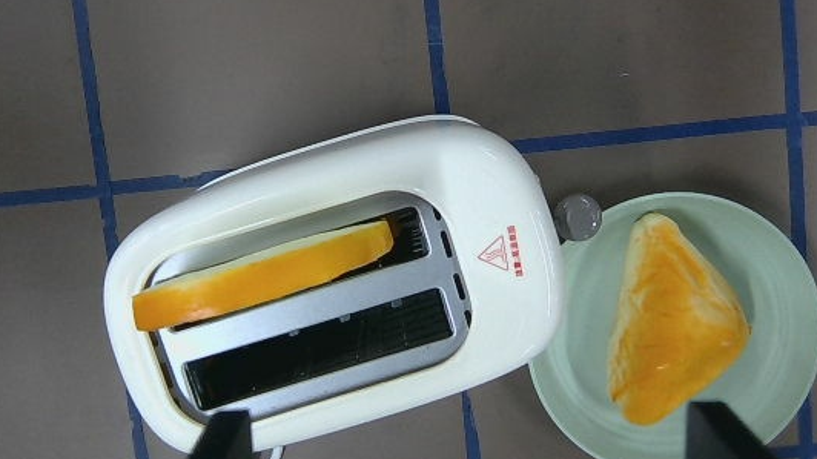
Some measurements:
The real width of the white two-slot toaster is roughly 13.7 cm.
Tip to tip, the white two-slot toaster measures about 22.0 cm.
